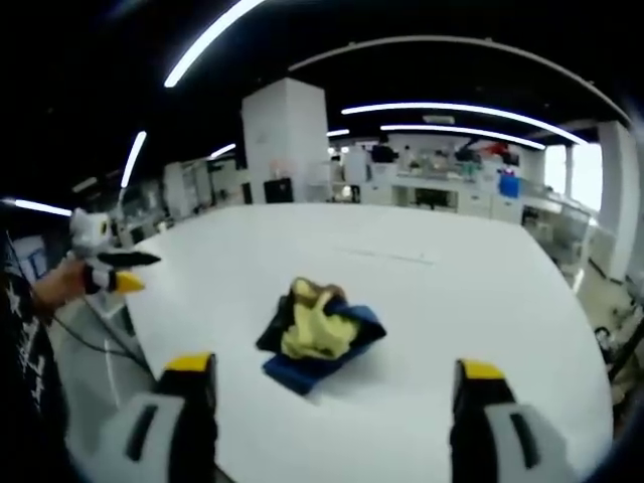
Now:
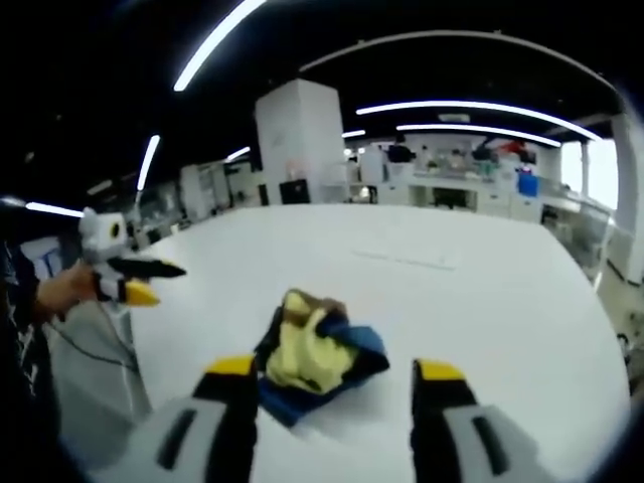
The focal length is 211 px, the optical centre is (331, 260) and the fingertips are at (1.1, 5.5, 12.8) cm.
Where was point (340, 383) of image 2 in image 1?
[349, 349]
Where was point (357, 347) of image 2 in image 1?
[359, 321]
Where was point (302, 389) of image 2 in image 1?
[316, 358]
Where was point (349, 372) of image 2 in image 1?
[355, 341]
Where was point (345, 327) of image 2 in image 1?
[347, 306]
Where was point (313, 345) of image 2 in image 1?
[325, 320]
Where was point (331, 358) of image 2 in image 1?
[340, 330]
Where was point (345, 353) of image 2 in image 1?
[350, 326]
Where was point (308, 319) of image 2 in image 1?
[316, 301]
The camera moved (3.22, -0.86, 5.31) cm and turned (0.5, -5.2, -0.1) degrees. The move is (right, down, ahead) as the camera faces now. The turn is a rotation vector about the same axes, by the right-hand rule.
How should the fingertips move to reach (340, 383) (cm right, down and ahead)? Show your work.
Match in image 1: (349, 349)
Lens distortion: too large to triangulate
Depth ≈ 18.2 cm
Right of the camera ≈ 0.9 cm
Down from the camera ≈ 12.1 cm
From the fingertips = (right, down, depth) - fingertips = (0.9, 12.1, 18.2) - (1.1, 5.5, 12.8) = (-0.2, 6.6, 5.4) cm
Between the fingers? no
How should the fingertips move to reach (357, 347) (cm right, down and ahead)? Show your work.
Match in image 1: (359, 321)
Lens distortion: too large to triangulate
Depth ≈ 19.0 cm
Right of the camera ≈ 2.6 cm
Down from the camera ≈ 8.4 cm
From the fingertips = (right, down, depth) - fingertips = (2.6, 8.4, 19.0) - (1.1, 5.5, 12.8) = (1.5, 2.9, 6.2) cm
Between the fingers? no
